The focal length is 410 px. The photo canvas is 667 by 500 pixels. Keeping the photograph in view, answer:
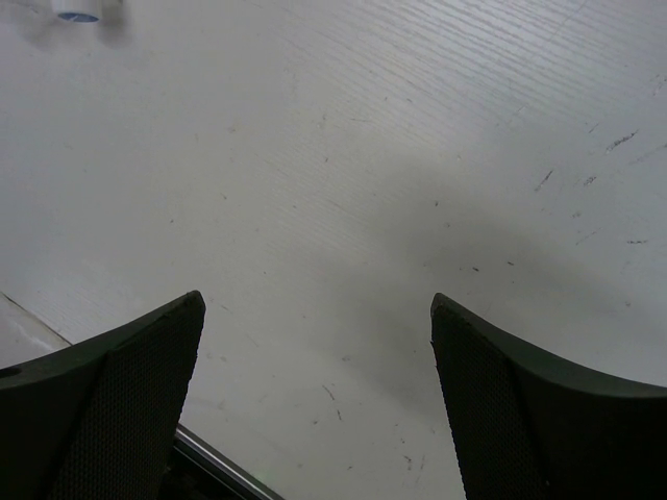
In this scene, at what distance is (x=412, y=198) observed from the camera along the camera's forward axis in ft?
0.909

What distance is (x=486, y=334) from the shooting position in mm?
102

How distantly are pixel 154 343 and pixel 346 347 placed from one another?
23.2cm

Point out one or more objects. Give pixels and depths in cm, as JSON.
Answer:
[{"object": "blue cap", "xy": [76, 16], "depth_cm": 28.5}]

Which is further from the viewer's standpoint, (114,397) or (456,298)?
(456,298)

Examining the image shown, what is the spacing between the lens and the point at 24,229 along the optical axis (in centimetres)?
41.6

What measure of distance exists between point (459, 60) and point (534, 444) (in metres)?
0.233

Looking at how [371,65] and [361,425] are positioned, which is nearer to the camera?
[371,65]

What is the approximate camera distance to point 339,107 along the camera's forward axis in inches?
10.85

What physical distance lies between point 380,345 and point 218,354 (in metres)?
0.157

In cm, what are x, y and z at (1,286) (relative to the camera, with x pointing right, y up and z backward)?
(-37.6, -3.5, -45.6)

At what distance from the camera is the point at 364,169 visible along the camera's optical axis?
0.924ft

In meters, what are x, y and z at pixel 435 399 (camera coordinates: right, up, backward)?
(0.078, -0.111, -0.315)

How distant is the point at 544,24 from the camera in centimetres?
22.6

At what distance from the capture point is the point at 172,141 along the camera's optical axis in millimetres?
327

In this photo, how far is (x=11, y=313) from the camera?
0.460m

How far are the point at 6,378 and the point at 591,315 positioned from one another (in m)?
0.293

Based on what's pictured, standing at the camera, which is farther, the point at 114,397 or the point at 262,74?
the point at 262,74
